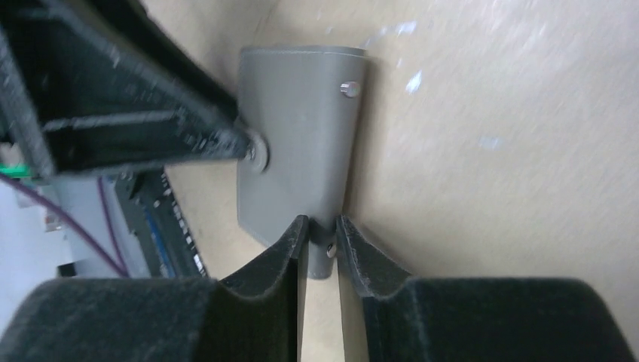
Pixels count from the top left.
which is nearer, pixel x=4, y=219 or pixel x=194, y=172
pixel x=194, y=172
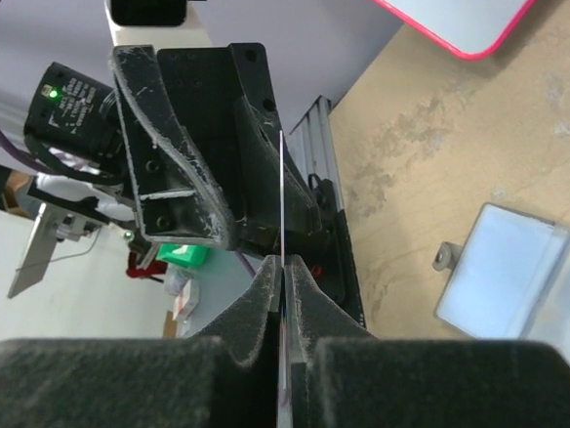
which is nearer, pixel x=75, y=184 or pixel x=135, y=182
pixel x=135, y=182
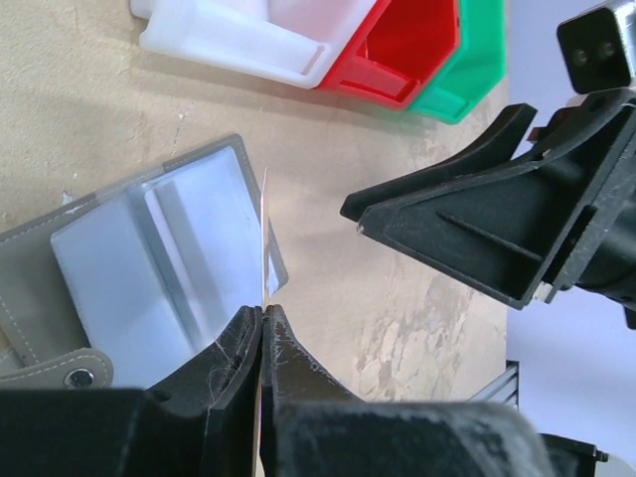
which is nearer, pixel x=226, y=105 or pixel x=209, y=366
pixel x=209, y=366
